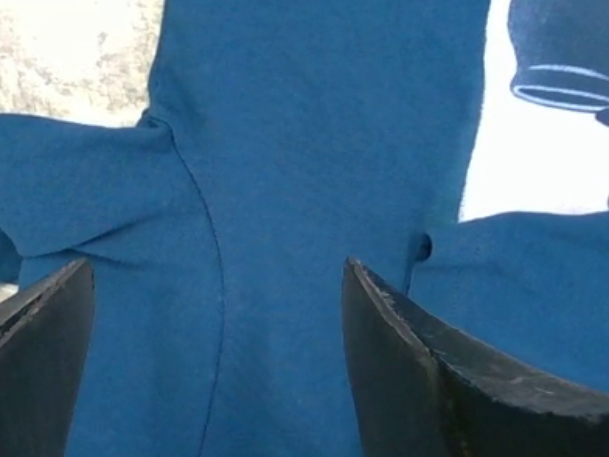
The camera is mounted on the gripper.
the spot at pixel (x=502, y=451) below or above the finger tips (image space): below
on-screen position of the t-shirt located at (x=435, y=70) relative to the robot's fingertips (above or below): above
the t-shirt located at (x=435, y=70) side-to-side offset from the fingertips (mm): 80 right
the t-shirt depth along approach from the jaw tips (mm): 105
